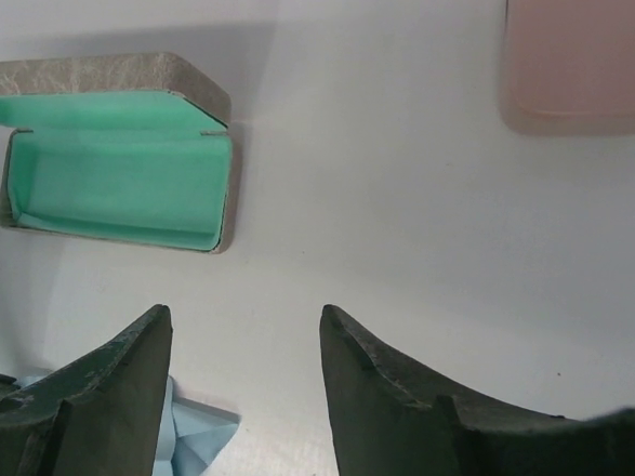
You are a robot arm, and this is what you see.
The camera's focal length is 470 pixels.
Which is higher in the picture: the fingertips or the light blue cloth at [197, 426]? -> the fingertips
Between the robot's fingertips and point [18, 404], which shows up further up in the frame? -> the robot's fingertips
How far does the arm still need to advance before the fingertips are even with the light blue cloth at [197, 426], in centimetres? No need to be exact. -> 1
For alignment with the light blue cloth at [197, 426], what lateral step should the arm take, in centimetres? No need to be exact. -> left: 3
